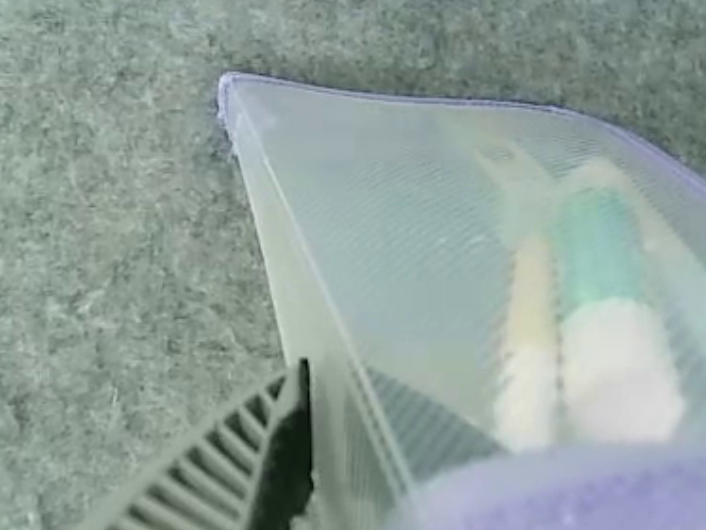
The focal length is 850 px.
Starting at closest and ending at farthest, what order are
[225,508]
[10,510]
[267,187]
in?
[225,508], [267,187], [10,510]

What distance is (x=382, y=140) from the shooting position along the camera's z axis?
0.808ft

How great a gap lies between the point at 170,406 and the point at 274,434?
0.15 m

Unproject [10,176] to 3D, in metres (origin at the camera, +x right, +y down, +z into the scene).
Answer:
(-0.102, -0.027, 0.258)

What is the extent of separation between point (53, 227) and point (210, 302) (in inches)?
2.03

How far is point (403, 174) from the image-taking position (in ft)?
0.78

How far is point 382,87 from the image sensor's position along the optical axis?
0.902 ft

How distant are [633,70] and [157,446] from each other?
197 mm

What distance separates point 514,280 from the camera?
21.7 cm

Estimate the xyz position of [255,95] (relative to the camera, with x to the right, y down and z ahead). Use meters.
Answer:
(-0.030, -0.052, 0.262)

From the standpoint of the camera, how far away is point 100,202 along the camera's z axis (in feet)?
0.86

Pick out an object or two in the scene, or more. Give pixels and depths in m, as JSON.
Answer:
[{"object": "pouch", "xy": [421, 251], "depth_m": 0.216}]

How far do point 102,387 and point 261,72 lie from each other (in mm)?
108

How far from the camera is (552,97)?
0.28 metres

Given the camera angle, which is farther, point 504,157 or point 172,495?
point 504,157

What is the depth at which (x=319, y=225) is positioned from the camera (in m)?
0.22

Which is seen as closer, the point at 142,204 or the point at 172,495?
the point at 172,495

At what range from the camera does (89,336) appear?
259 mm
